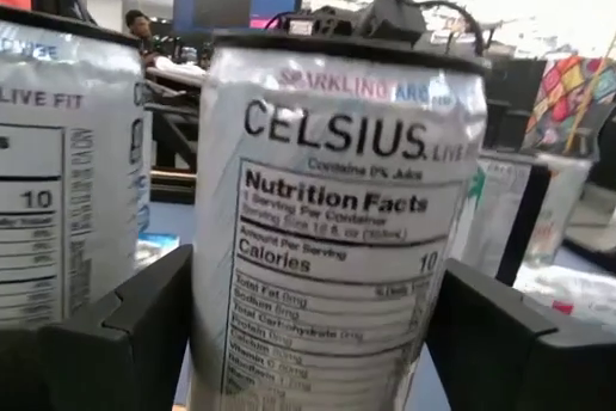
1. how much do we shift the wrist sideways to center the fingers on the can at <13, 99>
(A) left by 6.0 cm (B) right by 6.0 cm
A
